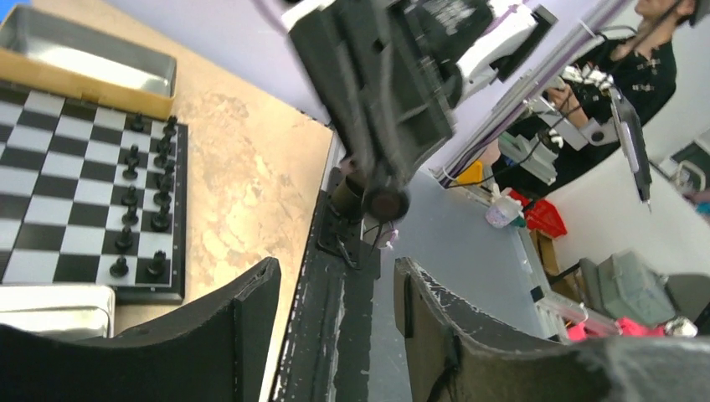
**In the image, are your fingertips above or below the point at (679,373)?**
above

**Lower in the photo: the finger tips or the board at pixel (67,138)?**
the finger tips

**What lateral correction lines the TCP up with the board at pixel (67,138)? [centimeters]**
33.1 cm left

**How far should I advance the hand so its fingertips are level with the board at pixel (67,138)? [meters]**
approx. 0.253 m

